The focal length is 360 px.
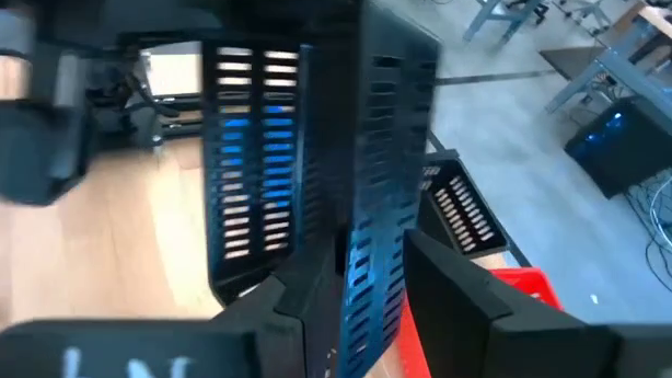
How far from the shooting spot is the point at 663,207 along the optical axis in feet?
7.238

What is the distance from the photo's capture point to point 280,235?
184mm

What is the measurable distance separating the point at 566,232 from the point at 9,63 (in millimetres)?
2149

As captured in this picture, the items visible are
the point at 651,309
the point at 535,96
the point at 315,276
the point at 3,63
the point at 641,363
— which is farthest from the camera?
the point at 535,96

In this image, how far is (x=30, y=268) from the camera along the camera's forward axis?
363 mm

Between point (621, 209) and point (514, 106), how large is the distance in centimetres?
88.2

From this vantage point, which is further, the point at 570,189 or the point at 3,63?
the point at 570,189

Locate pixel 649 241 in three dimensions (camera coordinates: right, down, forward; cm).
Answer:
(177.1, 29.7, 202.8)

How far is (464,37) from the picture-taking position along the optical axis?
273.3 centimetres

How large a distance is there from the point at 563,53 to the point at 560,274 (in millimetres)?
2323

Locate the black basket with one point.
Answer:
(347, 164)

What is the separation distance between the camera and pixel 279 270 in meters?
0.076

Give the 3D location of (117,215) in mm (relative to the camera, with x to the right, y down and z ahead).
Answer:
(-266, 32, 425)

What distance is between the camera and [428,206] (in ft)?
1.397

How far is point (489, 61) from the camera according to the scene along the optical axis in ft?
8.678

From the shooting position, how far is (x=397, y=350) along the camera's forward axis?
0.437 meters

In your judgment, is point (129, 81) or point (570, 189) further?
point (570, 189)

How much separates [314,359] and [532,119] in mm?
2720
